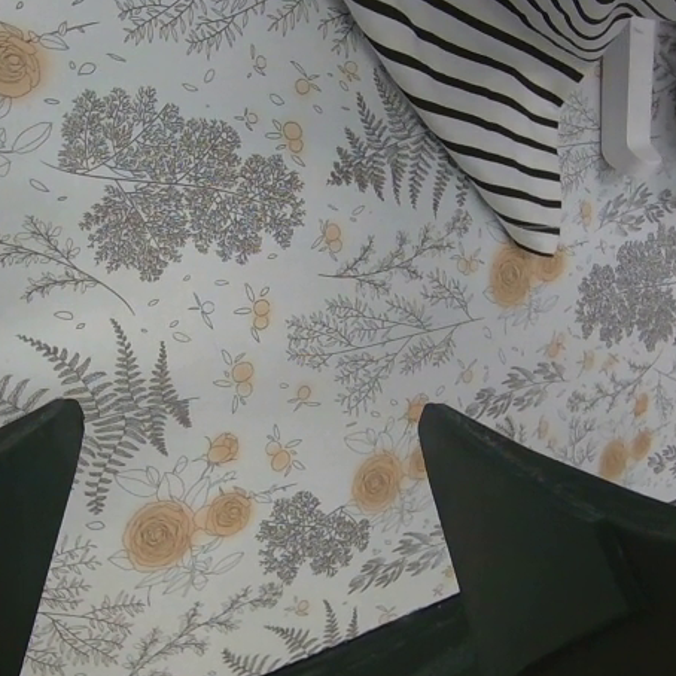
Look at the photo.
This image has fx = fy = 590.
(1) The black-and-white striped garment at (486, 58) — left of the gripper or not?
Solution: No
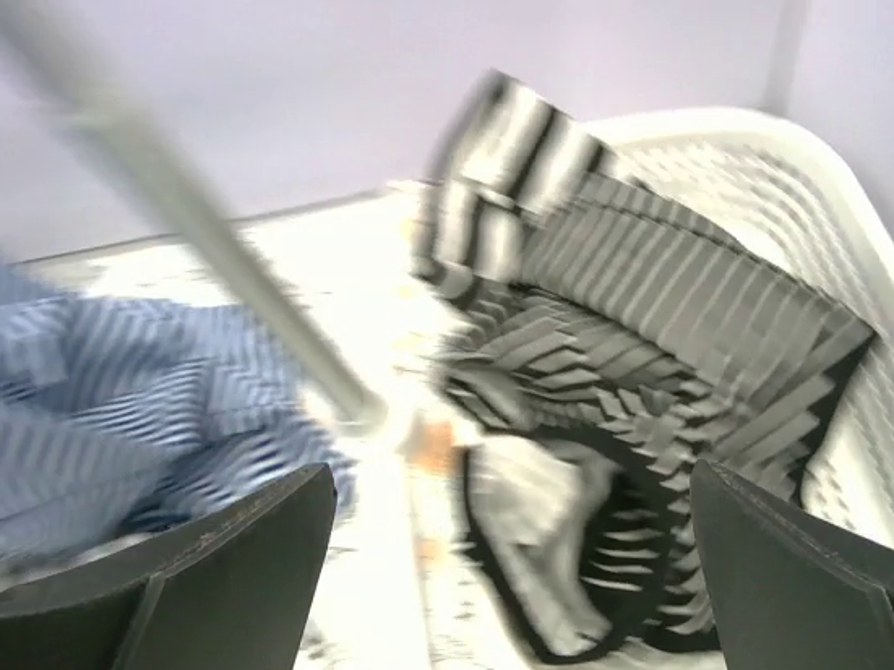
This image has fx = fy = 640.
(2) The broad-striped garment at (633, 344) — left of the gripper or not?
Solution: No
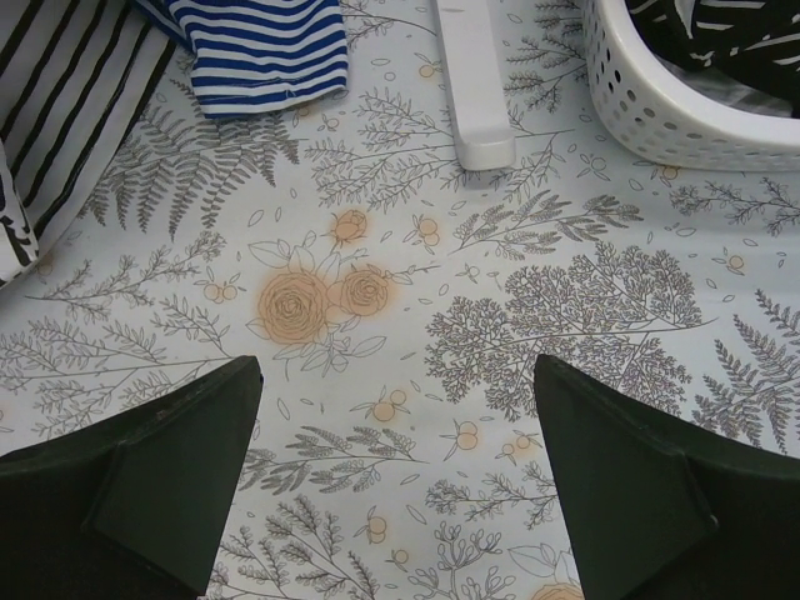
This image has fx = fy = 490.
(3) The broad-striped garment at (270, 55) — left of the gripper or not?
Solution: Yes
